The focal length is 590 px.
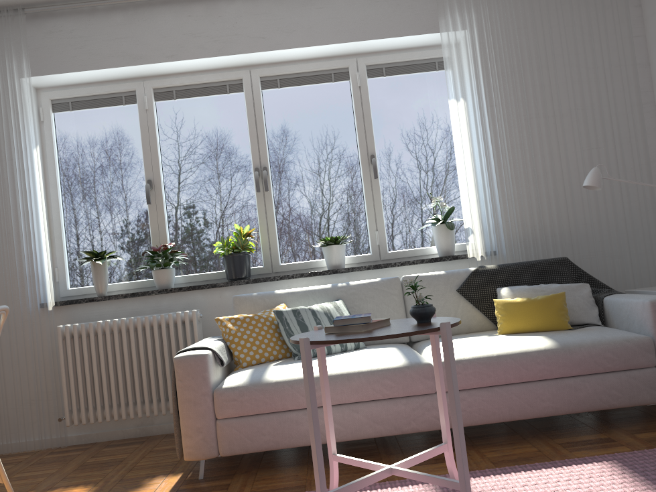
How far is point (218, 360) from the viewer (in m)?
2.89

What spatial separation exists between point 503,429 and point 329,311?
1109mm

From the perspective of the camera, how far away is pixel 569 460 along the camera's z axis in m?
2.44

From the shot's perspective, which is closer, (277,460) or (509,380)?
(509,380)

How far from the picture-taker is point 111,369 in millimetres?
3669

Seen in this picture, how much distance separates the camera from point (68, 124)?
4245 mm

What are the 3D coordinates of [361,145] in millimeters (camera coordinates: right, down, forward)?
(237, -712, 4207)

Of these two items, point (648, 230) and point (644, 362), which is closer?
point (644, 362)

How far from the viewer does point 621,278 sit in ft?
12.7

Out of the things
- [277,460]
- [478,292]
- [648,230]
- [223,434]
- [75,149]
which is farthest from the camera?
[75,149]

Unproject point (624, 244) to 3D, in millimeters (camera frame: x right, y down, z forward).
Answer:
(1948, -6, 3883)

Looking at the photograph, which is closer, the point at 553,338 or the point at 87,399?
the point at 553,338

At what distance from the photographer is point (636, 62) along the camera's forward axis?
4.03m

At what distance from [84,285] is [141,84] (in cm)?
147

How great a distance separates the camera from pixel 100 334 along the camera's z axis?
3.68m

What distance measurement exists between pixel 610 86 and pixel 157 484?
364 cm

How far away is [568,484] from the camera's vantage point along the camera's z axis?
2186 millimetres

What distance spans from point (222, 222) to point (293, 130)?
0.83m

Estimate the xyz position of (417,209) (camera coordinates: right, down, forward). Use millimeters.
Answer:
(638, -259, 4221)

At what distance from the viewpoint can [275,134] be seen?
425cm

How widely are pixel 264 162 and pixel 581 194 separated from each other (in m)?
2.15

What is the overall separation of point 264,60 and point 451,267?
6.35ft

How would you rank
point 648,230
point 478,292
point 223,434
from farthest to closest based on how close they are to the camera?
point 648,230 → point 478,292 → point 223,434
